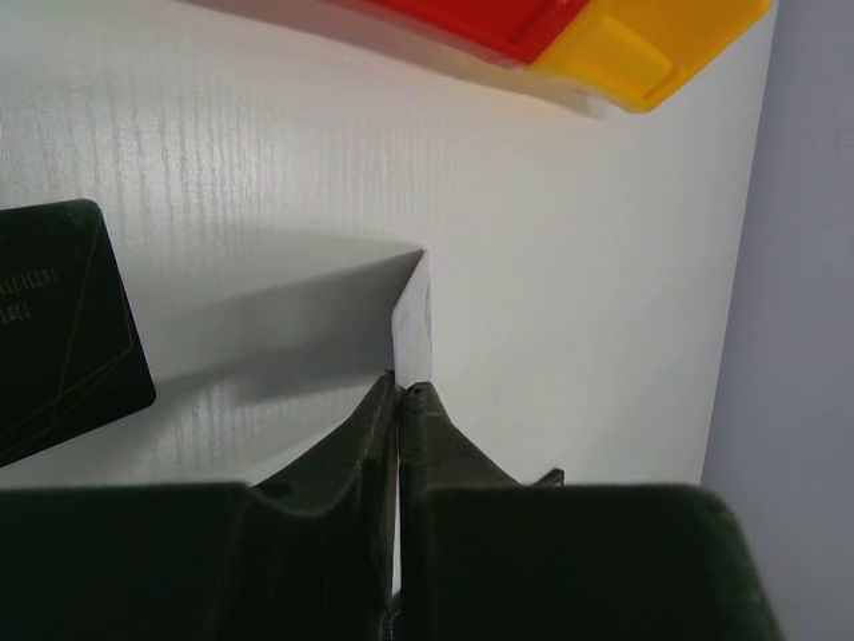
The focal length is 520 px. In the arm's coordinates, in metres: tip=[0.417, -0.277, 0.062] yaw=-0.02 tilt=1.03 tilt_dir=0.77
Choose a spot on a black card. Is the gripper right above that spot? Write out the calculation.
Black card: at (75, 374)
Where the gripper would land: (318, 365)
Offset right in the picture ≈ -0.069 m
Offset up in the picture ≈ 0.014 m
Picture right, in the arm's axes = (cos(yaw), sin(yaw)) = (cos(-0.02), sin(-0.02)) = (1.000, -0.020)
Picture up, in the arm's axes = (-sin(yaw), cos(yaw)) = (0.020, 1.000)
Move = offset right * picture right + offset up * picture up = -0.069 * (1.000, -0.020) + 0.014 * (0.020, 1.000) = (-0.069, 0.015) m
New position = tip + move = (0.417, -0.277) + (-0.069, 0.015) = (0.348, -0.262) m
Distance to move = sqrt((-0.069)^2 + 0.015^2) = 0.071 m
Lined up (within 0.02 m)? 0.071 >= 0.02, so no
